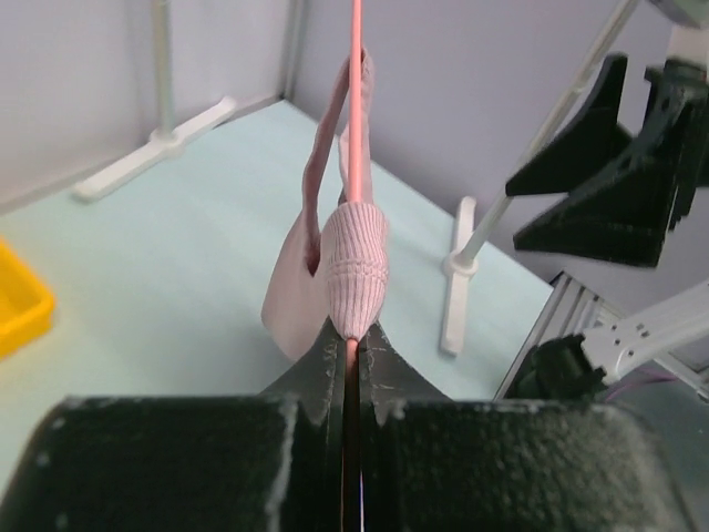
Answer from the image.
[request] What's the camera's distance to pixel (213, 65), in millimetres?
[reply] Somewhere near 803 millimetres.
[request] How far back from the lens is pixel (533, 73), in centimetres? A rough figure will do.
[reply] I'd say 69 centimetres.
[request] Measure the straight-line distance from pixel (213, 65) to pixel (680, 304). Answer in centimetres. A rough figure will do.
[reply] The distance is about 83 centimetres.
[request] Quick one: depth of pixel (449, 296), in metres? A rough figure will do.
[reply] Close to 0.72 metres.
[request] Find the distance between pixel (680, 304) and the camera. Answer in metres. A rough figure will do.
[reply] The camera is 0.48 metres from pixel (680, 304).
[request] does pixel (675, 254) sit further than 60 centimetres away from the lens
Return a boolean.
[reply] true
